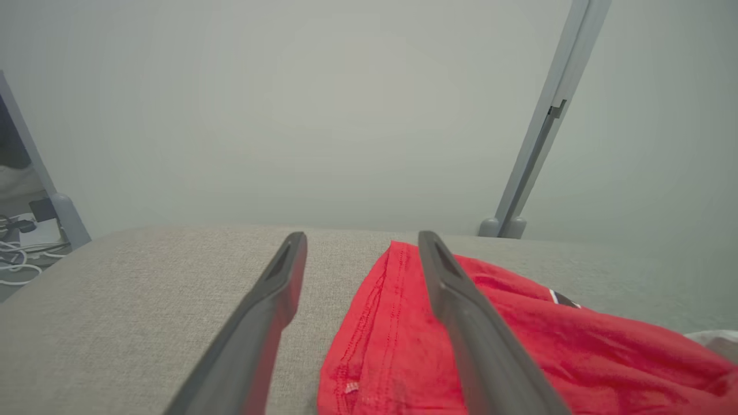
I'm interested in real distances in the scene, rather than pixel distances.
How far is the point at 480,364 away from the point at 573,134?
26.19 inches

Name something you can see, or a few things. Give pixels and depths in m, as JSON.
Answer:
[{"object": "pale wall", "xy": [288, 115], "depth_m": 0.512}, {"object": "grey post", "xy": [542, 150], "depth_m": 0.578}]

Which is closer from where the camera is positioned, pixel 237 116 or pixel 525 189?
pixel 237 116

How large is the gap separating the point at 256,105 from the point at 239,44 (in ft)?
0.31

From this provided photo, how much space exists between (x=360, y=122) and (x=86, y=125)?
0.51 m

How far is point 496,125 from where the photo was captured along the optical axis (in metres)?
0.54

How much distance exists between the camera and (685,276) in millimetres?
311

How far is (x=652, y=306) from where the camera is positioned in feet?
0.84

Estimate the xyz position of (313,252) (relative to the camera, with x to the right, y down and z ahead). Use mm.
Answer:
(-57, 33, 295)

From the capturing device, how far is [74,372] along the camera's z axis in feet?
0.55

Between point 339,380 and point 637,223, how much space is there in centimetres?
85.2

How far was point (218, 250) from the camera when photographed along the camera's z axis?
287 mm

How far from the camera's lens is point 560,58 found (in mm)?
482

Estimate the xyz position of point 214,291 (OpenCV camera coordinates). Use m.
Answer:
(-0.129, 0.059, 0.234)

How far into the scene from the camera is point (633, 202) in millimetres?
641

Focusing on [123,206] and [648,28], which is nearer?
[648,28]

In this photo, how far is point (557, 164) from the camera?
59.3 cm
